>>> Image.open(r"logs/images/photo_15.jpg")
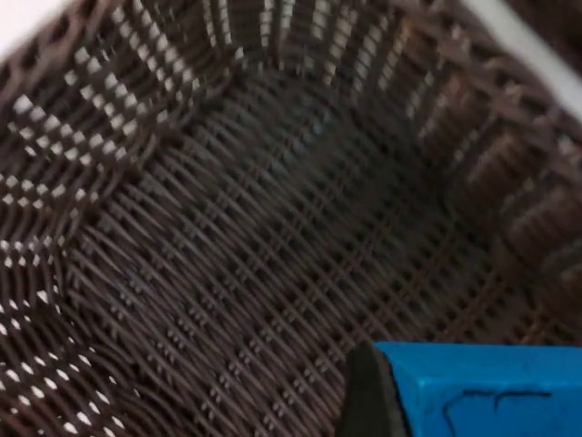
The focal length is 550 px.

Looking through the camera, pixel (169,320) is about 20 centimetres away.
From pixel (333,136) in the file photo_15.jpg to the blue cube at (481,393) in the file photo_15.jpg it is 14 centimetres.
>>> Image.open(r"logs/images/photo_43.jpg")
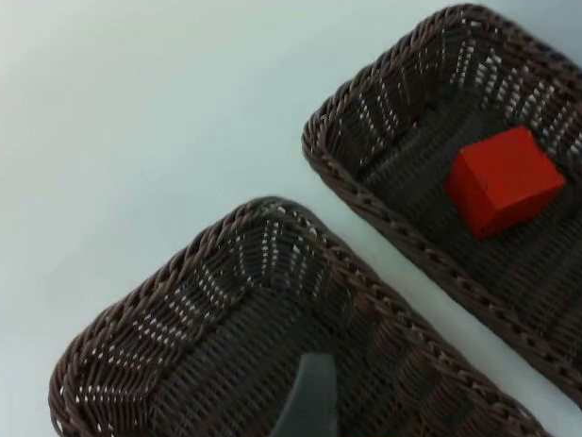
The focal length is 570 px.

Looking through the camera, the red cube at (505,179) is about 37 centimetres away.
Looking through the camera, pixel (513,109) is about 45 centimetres away.
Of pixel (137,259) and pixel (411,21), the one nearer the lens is pixel (137,259).
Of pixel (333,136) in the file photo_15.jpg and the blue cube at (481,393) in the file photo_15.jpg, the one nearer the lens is the blue cube at (481,393) in the file photo_15.jpg.
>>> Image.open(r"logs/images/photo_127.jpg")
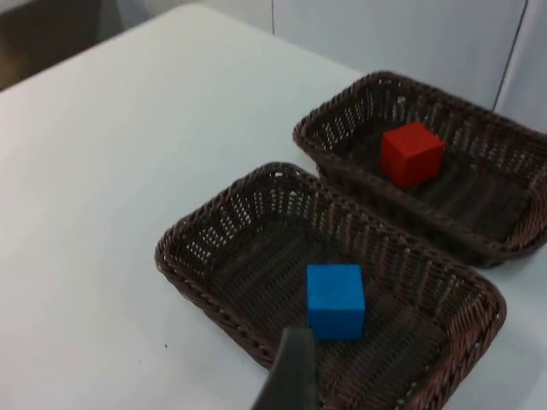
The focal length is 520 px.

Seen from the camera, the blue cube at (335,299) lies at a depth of 45 centimetres.
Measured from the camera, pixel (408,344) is 48 centimetres away.
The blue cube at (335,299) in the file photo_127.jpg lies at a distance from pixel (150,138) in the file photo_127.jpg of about 40 centimetres.
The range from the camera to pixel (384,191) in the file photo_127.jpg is 54 centimetres.
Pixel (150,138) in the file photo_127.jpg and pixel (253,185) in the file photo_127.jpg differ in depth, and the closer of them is pixel (253,185) in the file photo_127.jpg.
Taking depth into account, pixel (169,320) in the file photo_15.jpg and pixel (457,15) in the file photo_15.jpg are 14 centimetres apart.
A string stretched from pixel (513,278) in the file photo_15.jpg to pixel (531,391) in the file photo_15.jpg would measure 13 centimetres.
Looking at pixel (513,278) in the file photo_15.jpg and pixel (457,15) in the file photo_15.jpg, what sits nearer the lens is pixel (457,15) in the file photo_15.jpg.
